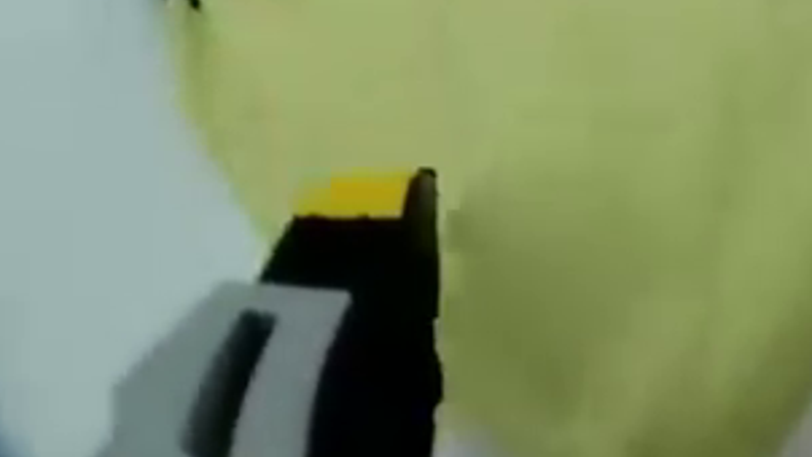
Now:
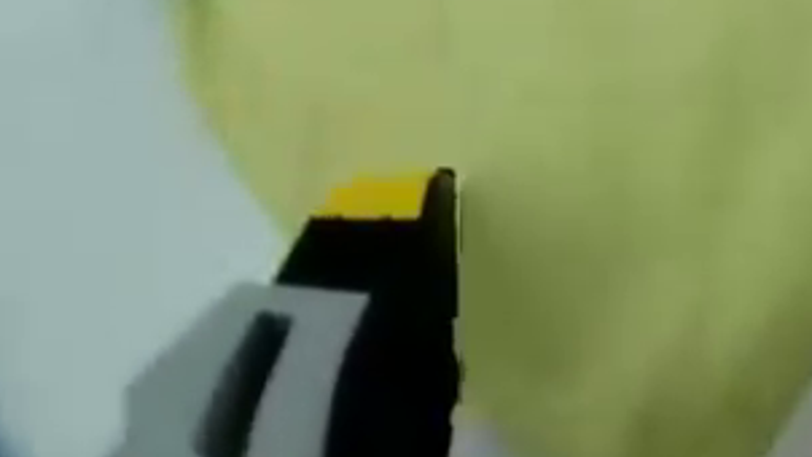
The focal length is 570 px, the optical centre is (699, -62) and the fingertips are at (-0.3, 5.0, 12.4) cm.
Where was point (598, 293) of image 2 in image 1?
[596, 308]
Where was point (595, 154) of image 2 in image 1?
[593, 176]
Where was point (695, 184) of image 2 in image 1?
[694, 204]
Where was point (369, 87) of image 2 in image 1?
[367, 112]
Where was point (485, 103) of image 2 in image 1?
[482, 126]
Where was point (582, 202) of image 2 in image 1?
[579, 221]
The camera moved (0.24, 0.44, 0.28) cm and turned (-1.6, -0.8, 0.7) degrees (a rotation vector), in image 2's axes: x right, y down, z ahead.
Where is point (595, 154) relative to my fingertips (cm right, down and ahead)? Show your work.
In image 1: (593, 176)
Lens distortion: too large to triangulate
Depth by eye ≈ 14.3 cm
Right of the camera ≈ -2.8 cm
Down from the camera ≈ 5.8 cm
Offset = (right, down, depth) - fingertips = (-2.8, 5.8, 14.3) - (-0.3, 5.0, 12.4) = (-2.5, 0.8, 1.9) cm
Would the fingertips close on that exact spot? no
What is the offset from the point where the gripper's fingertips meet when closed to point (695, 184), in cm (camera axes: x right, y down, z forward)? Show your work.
In image 1: (694, 204)
Lens distortion: noticeable, but triangulation still works here
Without the rotation = (694, 204) rotated by (1.6, 0.8, -0.7) degrees = (705, 185)
Shift in x = 705 - 695 = 10 px
Pixels from centre = 705 - 699 = 6 px
Depth = (focal length * move right - pixels from centre * move ahead) / shift = (570 * 0.24 - 6 * 0.28) / 10 = (136.8 - 1.68) / 10 = 135.12 / 10 = 13.5 cm
Right of the camera ≈ -0.1 cm
Down from the camera ≈ 6.2 cm
Offset = (right, down, depth) - fingertips = (-0.1, 6.2, 13.5) - (-0.3, 5.0, 12.4) = (0.2, 1.2, 1.1) cm
Would the fingertips close on that exact spot? maybe
